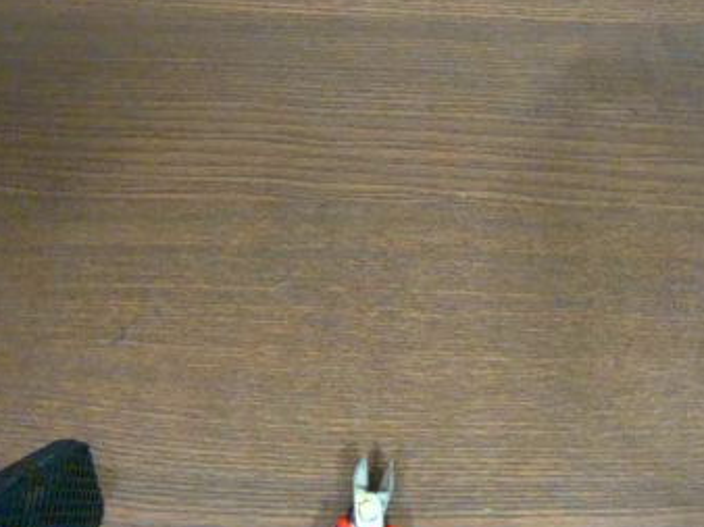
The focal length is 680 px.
Camera view: the pliers at x=363, y=521 left or right of the gripper?
left
20 centimetres forward along the gripper axis — would that still leave it short of the pliers at x=363, y=521? Return a boolean.
False
